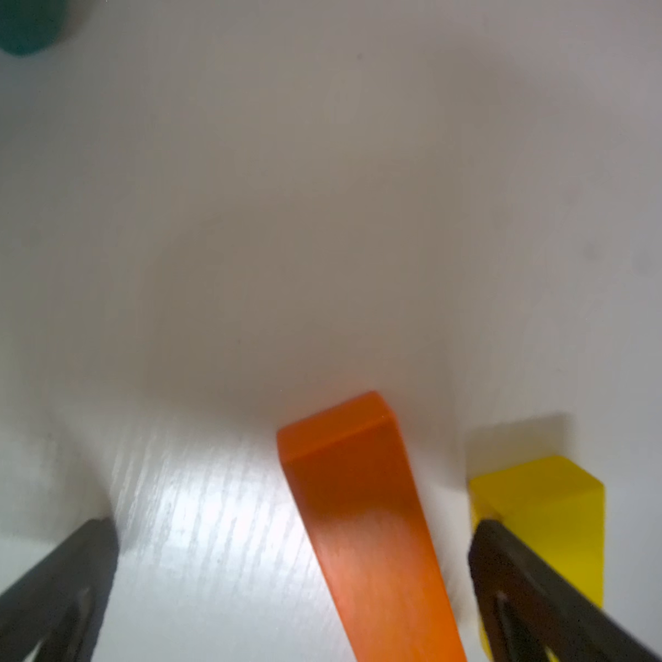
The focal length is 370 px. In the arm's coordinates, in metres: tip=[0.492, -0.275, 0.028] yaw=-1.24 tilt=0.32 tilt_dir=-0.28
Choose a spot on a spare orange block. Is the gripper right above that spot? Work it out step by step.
Spare orange block: pixel (361, 516)
Going straight down, the gripper lands at: (289, 518)
Gap right in the image ≈ 0.015 m
Gap up in the image ≈ 0.011 m
Image right, in the arm's axes = (cos(yaw), sin(yaw)) = (cos(-1.24), sin(-1.24)) = (0.325, -0.946)
Image up, in the arm's axes = (-sin(yaw), cos(yaw)) = (0.946, 0.325)
Move = gap right * image right + gap up * image up = 0.015 * (0.325, -0.946) + 0.011 * (0.946, 0.325) = (0.015, -0.011) m
Target = tip + move = (0.492, -0.275) + (0.015, -0.011) = (0.507, -0.286) m
Distance to move = sqrt(0.015^2 + (-0.011)^2) = 0.019 m
Lined up (within 0.02 m)? 0.019 < 0.02, so yes
